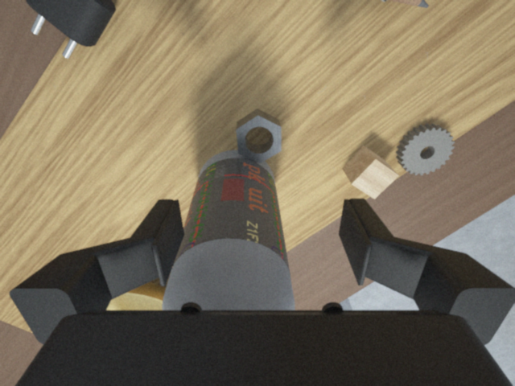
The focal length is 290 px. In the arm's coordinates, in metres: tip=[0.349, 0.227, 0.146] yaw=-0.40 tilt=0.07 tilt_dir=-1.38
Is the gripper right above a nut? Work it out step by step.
Nut: at (262, 149)
Spot straight below the gripper: (254, 125)
Offset right in the image ≈ 0.006 m
Offset up in the image ≈ -0.016 m
Image right, in the arm's axes = (cos(yaw), sin(yaw)) = (cos(-0.40), sin(-0.40)) = (0.921, -0.389)
Image up, in the arm's axes = (-sin(yaw), cos(yaw)) = (0.389, 0.921)
Move = offset right × image right + offset up × image up = 0.006 × (0.921, -0.389) + (-0.016) × (0.389, 0.921) = (-0.001, -0.017) m
Target = tip + move = (0.349, 0.227) + (-0.001, -0.017) = (0.348, 0.210) m
Length of the move = √((-0.001)² + (-0.017)²) = 0.017 m
Lined up (within 0.02 m)? 0.017 < 0.02, so yes
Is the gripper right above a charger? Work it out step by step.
Charger: at (74, 19)
Spot straight below the gripper: (254, 125)
Offset right in the image ≈ -0.100 m
Offset up in the image ≈ 0.070 m
Image right, in the arm's axes = (cos(yaw), sin(yaw)) = (cos(-0.40), sin(-0.40)) = (0.921, -0.389)
Image up, in the arm's axes = (-sin(yaw), cos(yaw)) = (0.389, 0.921)
Move = offset right × image right + offset up × image up = -0.100 × (0.921, -0.389) + 0.070 × (0.389, 0.921) = (-0.065, 0.103) m
Target = tip + move = (0.349, 0.227) + (-0.065, 0.103) = (0.284, 0.330) m
Length of the move = √((-0.065)² + 0.103²) = 0.122 m
Lined up (within 0.02 m)? 0.122 ≥ 0.02, so no
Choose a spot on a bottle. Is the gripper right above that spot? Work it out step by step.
Bottle: at (232, 241)
Spot straight below the gripper: (254, 125)
Offset right in the image ≈ -0.014 m
Offset up in the image ≈ -0.021 m
Image right, in the arm's axes = (cos(yaw), sin(yaw)) = (cos(-0.40), sin(-0.40)) = (0.921, -0.389)
Image up, in the arm's axes = (-sin(yaw), cos(yaw)) = (0.389, 0.921)
Move = offset right × image right + offset up × image up = -0.014 × (0.921, -0.389) + (-0.021) × (0.389, 0.921) = (-0.021, -0.014) m
Target = tip + move = (0.349, 0.227) + (-0.021, -0.014) = (0.328, 0.213) m
Length of the move = √((-0.021)² + (-0.014)²) = 0.025 m
Lined up (within 0.02 m)? 0.025 ≥ 0.02, so no
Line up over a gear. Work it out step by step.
Gear: at (432, 153)
Spot straight below the gripper: (254, 125)
Offset right in the image ≈ 0.140 m
Offset up in the image ≈ -0.023 m
Image right, in the arm's axes = (cos(yaw), sin(yaw)) = (cos(-0.40), sin(-0.40)) = (0.921, -0.389)
Image up, in the arm's axes = (-sin(yaw), cos(yaw)) = (0.389, 0.921)
Move = offset right × image right + offset up × image up = 0.140 × (0.921, -0.389) + (-0.023) × (0.389, 0.921) = (0.120, -0.076) m
Target = tip + move = (0.349, 0.227) + (0.120, -0.076) = (0.469, 0.151) m
Length of the move = √(0.120² + (-0.076)²) = 0.142 m
Lined up before the move (within 0.02 m)? 0.142 ≥ 0.02, so no
